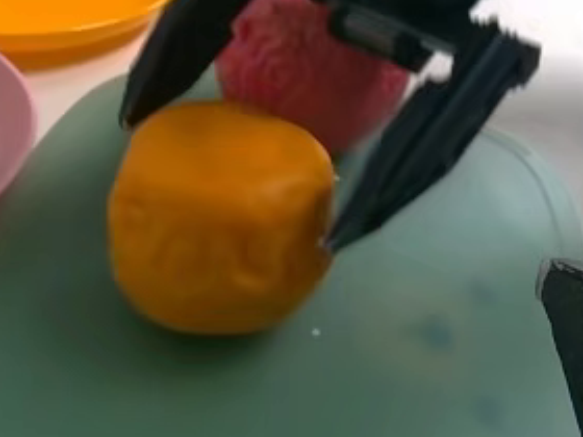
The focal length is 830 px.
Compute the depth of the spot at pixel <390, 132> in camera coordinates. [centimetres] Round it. 21 cm.
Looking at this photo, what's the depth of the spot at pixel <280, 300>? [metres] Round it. Roughly 0.23 m.
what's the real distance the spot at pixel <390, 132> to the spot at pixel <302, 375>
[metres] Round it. About 0.08 m.
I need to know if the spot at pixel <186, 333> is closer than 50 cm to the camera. yes
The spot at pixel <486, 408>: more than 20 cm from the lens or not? yes
